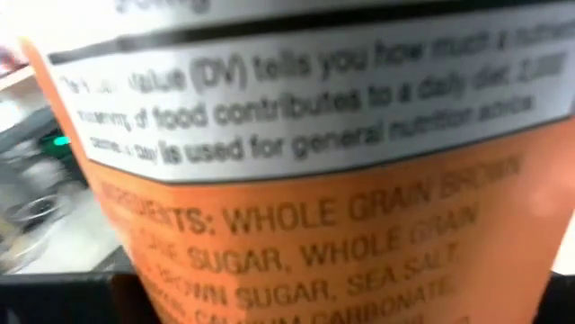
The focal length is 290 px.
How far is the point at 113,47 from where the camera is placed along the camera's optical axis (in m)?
0.041

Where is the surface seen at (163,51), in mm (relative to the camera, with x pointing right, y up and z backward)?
(-17, 16, -40)

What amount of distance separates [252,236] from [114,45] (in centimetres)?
3.5

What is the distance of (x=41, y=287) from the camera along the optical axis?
0.036 meters

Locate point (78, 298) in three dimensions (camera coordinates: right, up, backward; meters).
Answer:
(-0.026, -0.017, -0.036)

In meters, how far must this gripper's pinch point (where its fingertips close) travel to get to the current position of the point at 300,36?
0.080

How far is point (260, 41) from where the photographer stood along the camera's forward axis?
3.9 cm

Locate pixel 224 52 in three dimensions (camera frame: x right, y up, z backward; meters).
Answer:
(-0.009, 0.015, -0.039)

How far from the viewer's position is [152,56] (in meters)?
0.041

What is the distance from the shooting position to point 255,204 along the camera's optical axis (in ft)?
0.150

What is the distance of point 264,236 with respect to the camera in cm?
4.7

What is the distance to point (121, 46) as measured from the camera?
4.1cm

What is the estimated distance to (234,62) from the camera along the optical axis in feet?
0.131

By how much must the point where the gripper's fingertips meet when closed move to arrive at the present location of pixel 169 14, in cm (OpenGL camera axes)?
(-2.6, 3.9, 7.2)

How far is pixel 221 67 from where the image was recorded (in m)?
0.040

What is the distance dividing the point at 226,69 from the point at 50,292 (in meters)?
0.037
